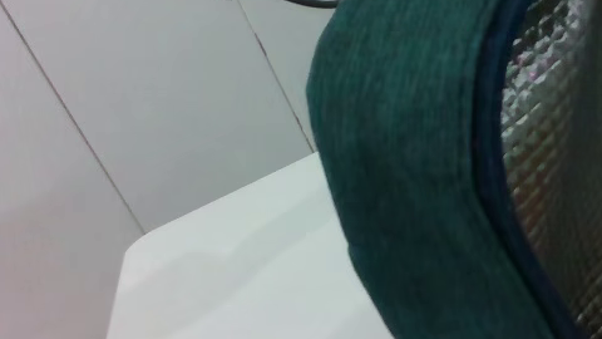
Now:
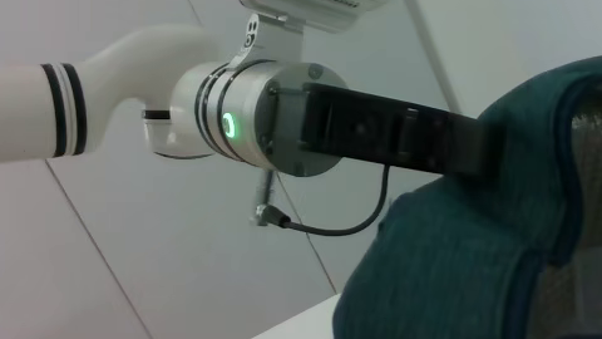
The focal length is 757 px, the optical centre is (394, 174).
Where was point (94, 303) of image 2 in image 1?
[73, 179]
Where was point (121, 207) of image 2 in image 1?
[96, 80]
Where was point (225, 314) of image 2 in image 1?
[210, 194]
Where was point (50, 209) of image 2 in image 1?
[22, 79]
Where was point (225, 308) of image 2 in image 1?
[209, 188]
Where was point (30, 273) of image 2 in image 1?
[4, 146]
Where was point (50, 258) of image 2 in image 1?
[25, 131]
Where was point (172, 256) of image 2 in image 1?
[153, 133]
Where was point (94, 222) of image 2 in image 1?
[69, 95]
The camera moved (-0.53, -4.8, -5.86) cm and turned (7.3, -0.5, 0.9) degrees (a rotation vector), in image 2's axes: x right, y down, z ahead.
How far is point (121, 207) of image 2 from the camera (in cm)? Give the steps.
In image 1: (96, 80)
Lens distortion: small
Corrected for the turn = (96, 80) rotated by (-7.3, 0.5, -0.9) degrees = (105, 182)
Disparity in y = 182 − 207 = -25 px
Pixels from centre = 182 − 174 = 8 px
Depth = (focal length × move down − pixels from centre × move ahead) / disparity = (757 × (-4.8) − 8 × (-5.86)) / (-25) = (-3633.6 − (-46.88)) / (-25) = -3586.72 / (-25) = 143.5 cm
